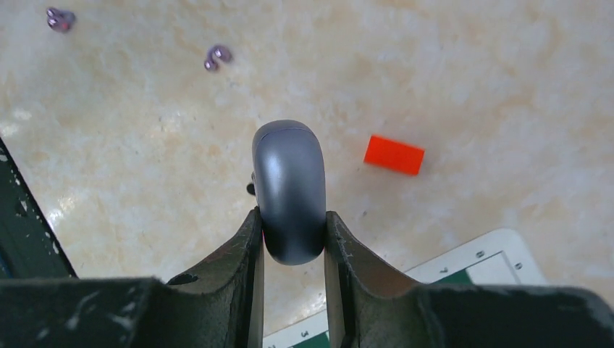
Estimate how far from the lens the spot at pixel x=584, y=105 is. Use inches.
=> about 11.4 inches
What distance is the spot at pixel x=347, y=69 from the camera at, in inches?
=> about 12.5 inches
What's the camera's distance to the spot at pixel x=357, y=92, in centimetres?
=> about 31.6 centimetres
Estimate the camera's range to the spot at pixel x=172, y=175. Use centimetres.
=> about 33.7 centimetres
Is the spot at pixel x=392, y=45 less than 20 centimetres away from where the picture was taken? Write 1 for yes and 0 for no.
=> 0
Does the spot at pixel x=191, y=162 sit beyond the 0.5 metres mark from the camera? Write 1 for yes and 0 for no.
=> 0
